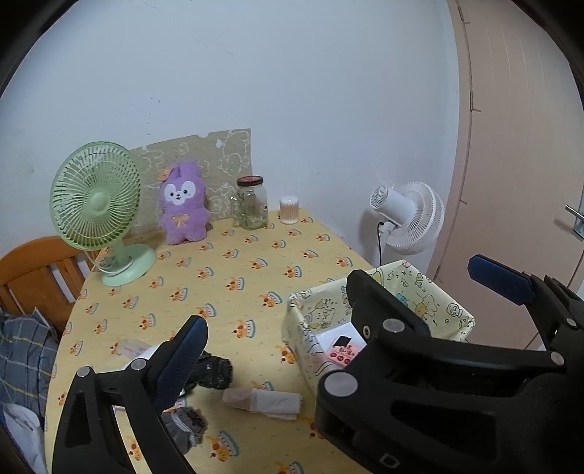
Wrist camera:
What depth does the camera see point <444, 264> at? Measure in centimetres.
114.5 cm

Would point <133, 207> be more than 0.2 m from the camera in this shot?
yep

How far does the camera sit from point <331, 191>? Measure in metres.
0.797 m

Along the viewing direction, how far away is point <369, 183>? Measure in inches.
33.0 in

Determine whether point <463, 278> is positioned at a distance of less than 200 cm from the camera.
yep

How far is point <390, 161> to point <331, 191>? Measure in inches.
11.9 in

